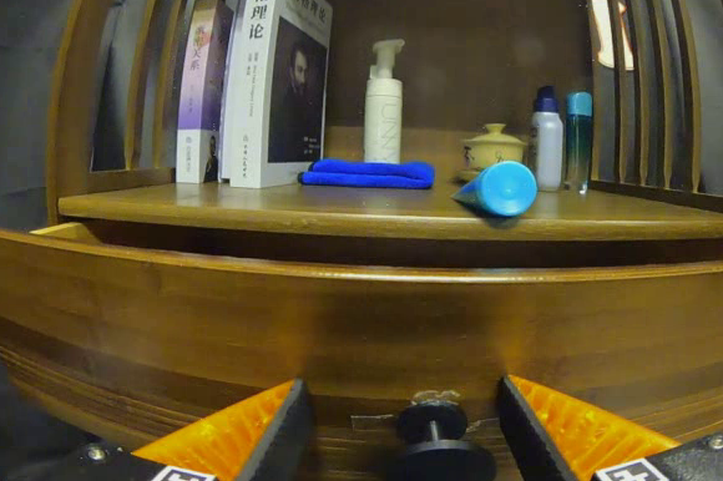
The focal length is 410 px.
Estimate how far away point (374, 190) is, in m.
0.39
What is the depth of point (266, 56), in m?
0.34
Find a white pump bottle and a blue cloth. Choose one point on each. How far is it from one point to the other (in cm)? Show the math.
White pump bottle: at (383, 89), depth ≈ 45.6 cm
Blue cloth: at (339, 173), depth ≈ 42.3 cm
Difference across the image ≈ 12.7 cm
Depth difference = 45.6 − 42.3 = 3.3 cm
Distance = √(difference across the image² + depth difference²) = √(12.7² + 3.3²) = 13.1 cm
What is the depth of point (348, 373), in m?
0.14
